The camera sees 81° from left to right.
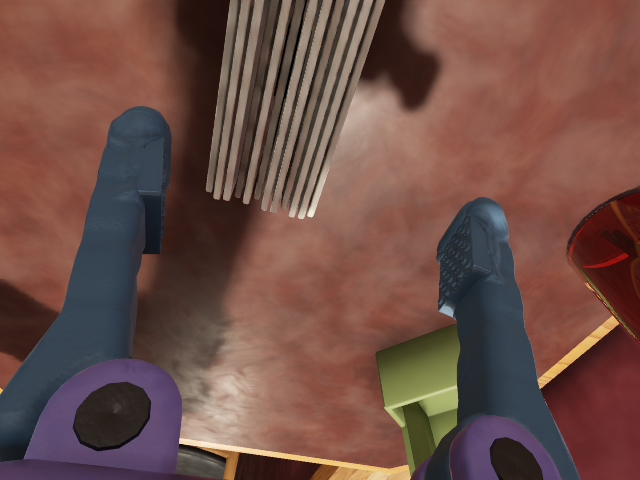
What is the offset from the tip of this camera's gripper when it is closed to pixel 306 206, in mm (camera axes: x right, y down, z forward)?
(-6, 3, 38)

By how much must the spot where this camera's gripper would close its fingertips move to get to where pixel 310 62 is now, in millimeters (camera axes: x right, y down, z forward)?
(-3, -46, 2)

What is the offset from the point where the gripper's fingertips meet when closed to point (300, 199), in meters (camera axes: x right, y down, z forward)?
(-0.009, -0.001, 0.046)

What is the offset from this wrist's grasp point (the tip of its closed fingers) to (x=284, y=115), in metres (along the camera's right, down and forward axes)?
(-0.014, -0.031, 0.014)

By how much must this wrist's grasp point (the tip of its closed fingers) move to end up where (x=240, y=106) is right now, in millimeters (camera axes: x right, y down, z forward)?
(-31, -34, 11)

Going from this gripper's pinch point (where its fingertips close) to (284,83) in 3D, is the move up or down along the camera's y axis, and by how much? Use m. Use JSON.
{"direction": "up", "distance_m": 0.043}

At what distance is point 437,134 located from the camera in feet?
0.799

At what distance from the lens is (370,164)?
0.255 metres

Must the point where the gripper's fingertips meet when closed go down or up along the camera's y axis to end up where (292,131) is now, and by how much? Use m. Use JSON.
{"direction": "up", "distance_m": 0.026}

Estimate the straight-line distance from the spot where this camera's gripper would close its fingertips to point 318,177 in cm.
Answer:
3.6

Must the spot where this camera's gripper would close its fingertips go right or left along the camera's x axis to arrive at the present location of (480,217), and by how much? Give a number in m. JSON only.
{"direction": "right", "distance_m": 0.054}

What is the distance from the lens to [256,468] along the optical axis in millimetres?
1826

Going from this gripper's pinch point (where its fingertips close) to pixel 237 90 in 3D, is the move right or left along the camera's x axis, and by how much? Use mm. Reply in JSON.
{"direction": "left", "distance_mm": 32}

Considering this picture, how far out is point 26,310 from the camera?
331 millimetres

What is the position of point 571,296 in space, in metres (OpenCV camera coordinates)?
(0.224, 0.050, 0.334)

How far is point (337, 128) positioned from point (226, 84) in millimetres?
47

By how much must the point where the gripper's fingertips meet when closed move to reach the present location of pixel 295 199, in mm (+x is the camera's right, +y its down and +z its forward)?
(-11, 0, 37)

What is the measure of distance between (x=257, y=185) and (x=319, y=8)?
7.5 centimetres

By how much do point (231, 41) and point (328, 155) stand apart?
57mm

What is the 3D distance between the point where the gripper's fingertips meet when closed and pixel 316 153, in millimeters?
31
